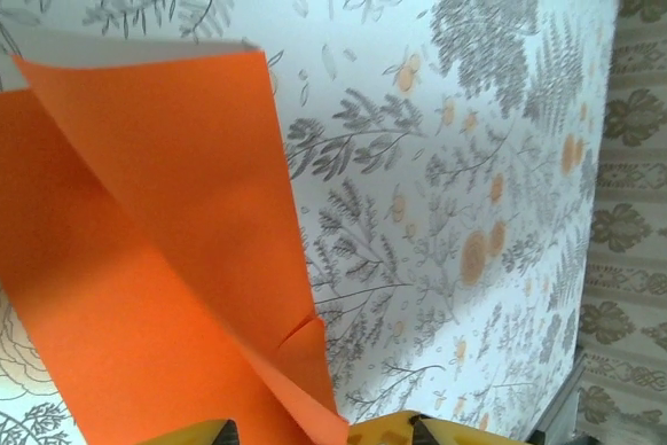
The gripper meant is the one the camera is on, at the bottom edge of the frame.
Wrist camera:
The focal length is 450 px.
the orange paper at <123, 194> side relative to gripper (left/right): Left.
the orange paper at <123, 194> vertical offset from gripper line, end-effector frame: Up: 4cm.
pre-approach end effector alignment for the sheet at <441, 123>: Right: 7cm and up: 4cm.
the orange paper at <123, 194> approach depth from fingertips: 5cm.
end effector to the sheet at <441, 123> axial: 19cm.
